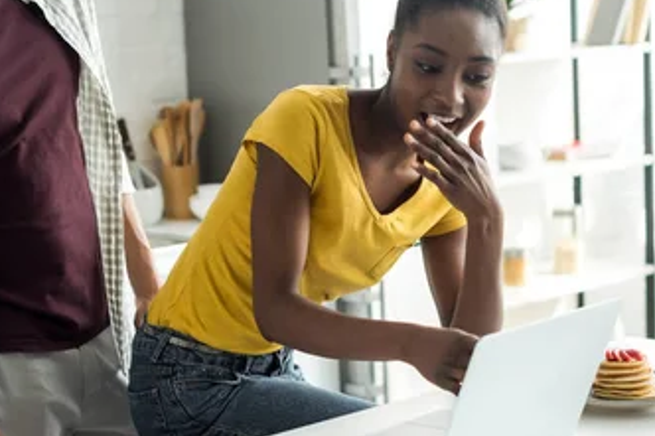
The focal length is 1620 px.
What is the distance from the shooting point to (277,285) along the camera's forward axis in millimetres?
2147

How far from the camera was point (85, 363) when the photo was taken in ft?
8.29

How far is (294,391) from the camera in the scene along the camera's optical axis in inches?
89.1

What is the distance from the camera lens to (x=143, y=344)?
234cm

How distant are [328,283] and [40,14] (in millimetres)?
627

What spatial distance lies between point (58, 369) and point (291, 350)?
0.41 meters

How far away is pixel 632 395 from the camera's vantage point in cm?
219

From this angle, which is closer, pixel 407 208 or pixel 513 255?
pixel 407 208

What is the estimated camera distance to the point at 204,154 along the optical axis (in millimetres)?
4437

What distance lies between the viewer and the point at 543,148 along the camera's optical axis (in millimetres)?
5341

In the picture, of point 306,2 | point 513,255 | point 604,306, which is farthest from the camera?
point 513,255

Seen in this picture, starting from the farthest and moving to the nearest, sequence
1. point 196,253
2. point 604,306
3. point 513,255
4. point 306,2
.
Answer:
point 513,255, point 306,2, point 196,253, point 604,306

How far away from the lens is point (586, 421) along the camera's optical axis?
217 centimetres

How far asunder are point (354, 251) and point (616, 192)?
11.2 feet

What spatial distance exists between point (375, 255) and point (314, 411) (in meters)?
0.24

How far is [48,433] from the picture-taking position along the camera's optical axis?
8.28ft

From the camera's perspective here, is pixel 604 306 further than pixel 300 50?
No

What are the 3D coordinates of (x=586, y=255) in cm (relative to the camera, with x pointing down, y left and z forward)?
(13, -89, 561)

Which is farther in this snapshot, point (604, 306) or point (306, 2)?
point (306, 2)

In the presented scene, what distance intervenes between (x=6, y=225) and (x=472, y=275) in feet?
2.33

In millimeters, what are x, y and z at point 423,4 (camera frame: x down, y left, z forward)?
(-291, -131, 2208)

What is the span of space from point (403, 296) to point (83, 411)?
1824 mm

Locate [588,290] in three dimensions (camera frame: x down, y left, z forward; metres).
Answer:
(0.25, -0.88, 5.49)
